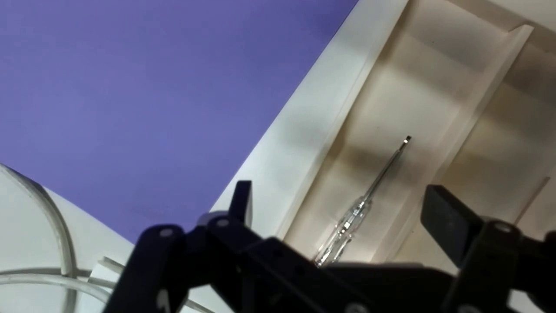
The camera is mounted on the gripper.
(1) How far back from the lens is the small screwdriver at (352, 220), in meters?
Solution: 0.281 meters
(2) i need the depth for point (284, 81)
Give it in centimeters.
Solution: 26.5 centimeters
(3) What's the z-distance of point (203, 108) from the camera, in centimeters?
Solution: 27.3 centimeters
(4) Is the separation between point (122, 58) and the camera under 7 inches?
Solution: no
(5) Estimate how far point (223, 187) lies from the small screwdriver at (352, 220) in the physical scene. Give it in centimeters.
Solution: 11.7 centimeters
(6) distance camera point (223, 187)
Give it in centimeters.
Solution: 28.4 centimeters
